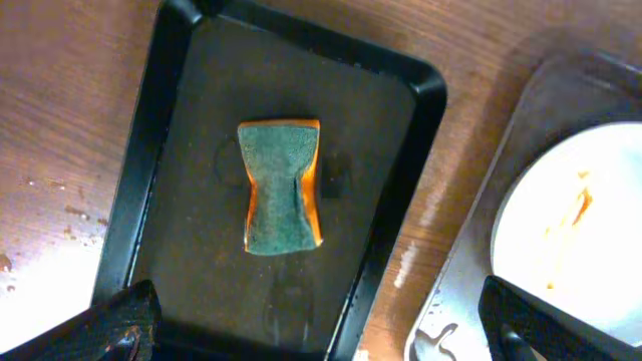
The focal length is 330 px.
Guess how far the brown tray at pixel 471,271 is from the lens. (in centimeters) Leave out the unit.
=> 27.5
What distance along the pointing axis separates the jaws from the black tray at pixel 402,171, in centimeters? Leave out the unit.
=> 16.0
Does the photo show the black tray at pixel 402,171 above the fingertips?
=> yes
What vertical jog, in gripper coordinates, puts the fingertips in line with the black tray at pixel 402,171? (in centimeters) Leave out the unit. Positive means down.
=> +3.3
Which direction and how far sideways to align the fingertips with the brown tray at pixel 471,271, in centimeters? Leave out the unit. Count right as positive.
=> +12.7
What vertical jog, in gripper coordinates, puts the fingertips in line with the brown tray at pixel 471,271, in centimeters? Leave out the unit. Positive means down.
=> +11.7
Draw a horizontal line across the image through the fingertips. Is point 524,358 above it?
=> no
